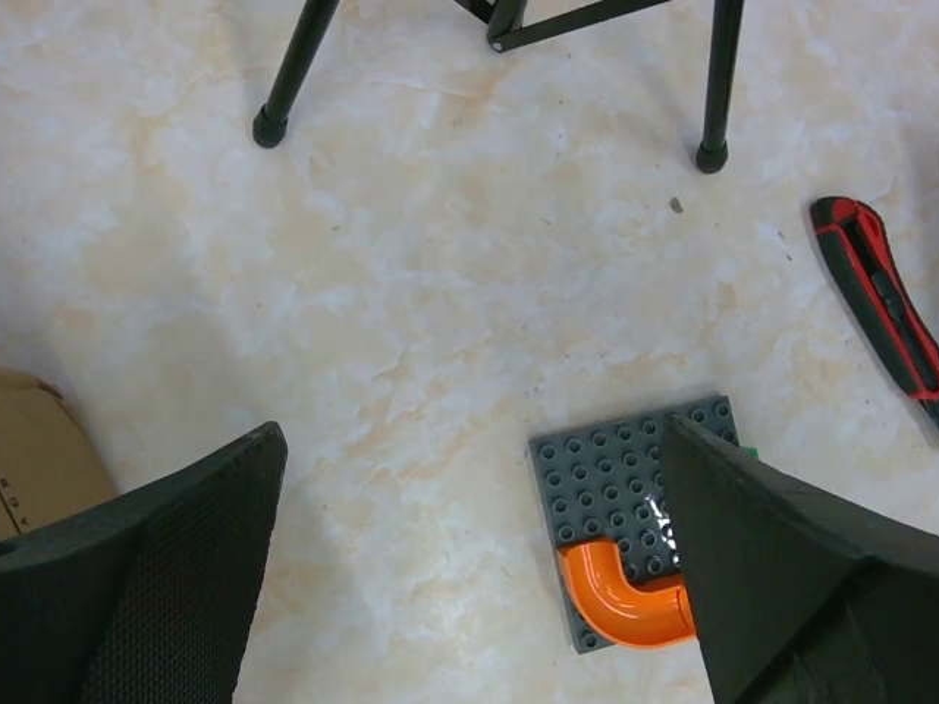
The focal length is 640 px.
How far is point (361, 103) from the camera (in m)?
0.389
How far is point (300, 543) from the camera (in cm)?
36.4
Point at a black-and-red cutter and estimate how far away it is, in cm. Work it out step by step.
Pixel: (851, 235)
Opposite edges: (834, 197), (936, 426)
Apparent span = sqrt((936 - 834)^2 + (426 - 197)^2) = 251 px
Actual span: about 16.3 cm
Distance = focal length * actual span / apparent span = 640 * 16.3 / 251 = 41.6 cm
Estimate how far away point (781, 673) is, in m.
0.091
